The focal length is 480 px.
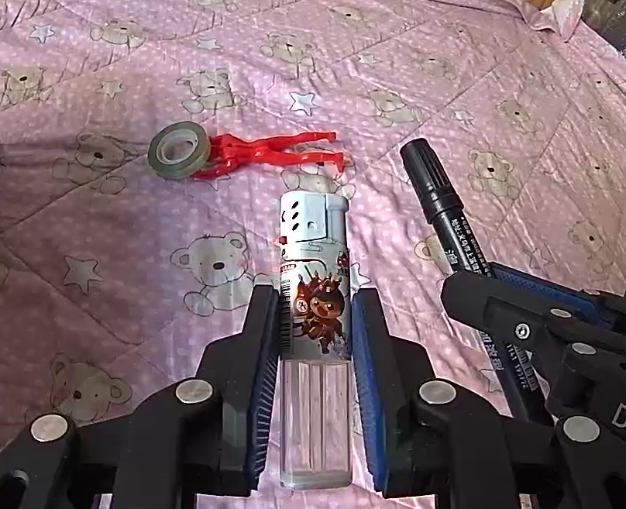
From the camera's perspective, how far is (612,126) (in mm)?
575

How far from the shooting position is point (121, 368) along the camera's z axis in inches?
10.09

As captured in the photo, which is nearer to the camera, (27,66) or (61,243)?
(61,243)

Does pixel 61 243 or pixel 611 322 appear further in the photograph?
pixel 61 243

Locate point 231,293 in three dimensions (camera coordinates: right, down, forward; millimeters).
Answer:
(-52, 26, 304)

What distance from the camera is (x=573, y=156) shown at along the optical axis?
0.498m

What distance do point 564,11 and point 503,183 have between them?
0.519 metres

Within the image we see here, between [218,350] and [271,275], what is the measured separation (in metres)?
0.219

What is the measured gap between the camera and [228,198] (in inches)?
13.61

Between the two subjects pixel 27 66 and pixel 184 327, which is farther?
pixel 27 66

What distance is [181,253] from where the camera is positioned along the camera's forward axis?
310mm

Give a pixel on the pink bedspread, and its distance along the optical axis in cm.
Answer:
(469,86), 52.6 cm

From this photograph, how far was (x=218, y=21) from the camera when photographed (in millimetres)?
479

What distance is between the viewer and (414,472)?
73 mm

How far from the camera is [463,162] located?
1.442ft

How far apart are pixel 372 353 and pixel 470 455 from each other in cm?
3.3

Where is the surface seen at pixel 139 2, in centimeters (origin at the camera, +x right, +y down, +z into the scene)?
(-20.0, -27.8, 45.7)

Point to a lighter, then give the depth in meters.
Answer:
(314,312), 0.123 meters

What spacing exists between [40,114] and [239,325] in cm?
24.8
